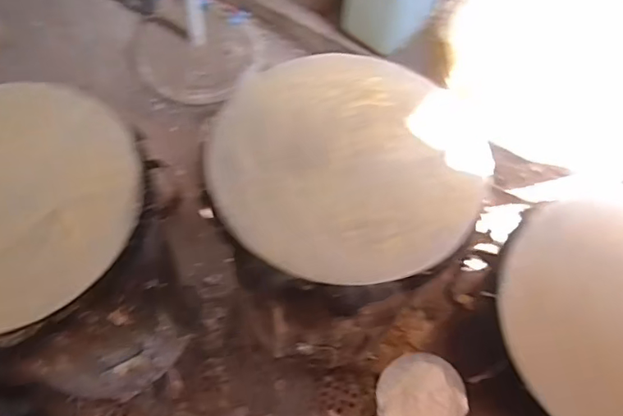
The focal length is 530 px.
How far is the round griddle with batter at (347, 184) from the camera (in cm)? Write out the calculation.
Edges: (203, 171), (493, 171)
Physical size ≈ 40.8 cm
Size in the image = 493 - 203 = 290 px
Distance from the camera = focal length * physical size / size in the image = 530 * 40.8 / 290 = 74.6 cm
